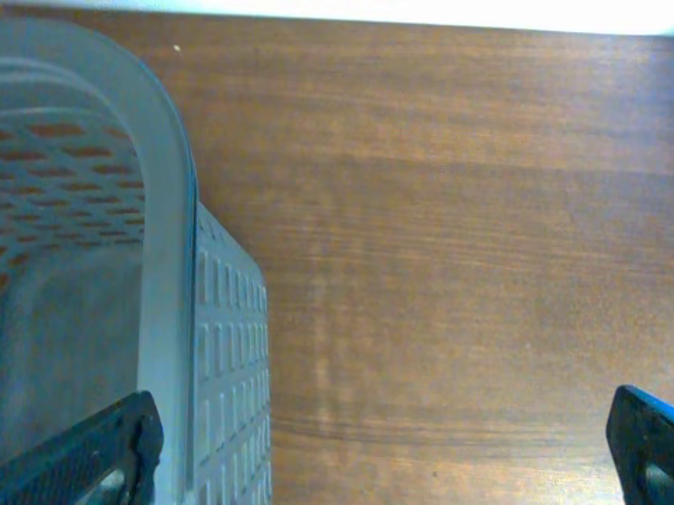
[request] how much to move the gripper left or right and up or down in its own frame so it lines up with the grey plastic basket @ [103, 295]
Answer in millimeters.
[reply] The in-plane displacement from the gripper axis to the grey plastic basket @ [103, 295] amounts to 270 millimeters to the left and 152 millimeters down.
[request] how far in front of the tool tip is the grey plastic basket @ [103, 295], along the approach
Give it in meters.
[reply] The forward distance from the fingertips along the approach axis to the grey plastic basket @ [103, 295] is 0.296 meters.
